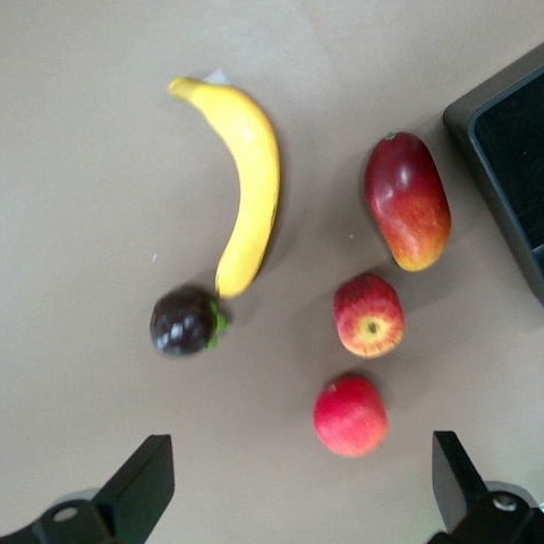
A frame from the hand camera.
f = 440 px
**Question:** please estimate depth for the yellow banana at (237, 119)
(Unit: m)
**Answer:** 0.341

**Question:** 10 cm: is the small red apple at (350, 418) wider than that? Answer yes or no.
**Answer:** no

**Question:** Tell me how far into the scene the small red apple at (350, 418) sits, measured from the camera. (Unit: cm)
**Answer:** 43.5

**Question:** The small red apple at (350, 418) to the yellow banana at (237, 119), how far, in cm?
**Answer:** 29.4

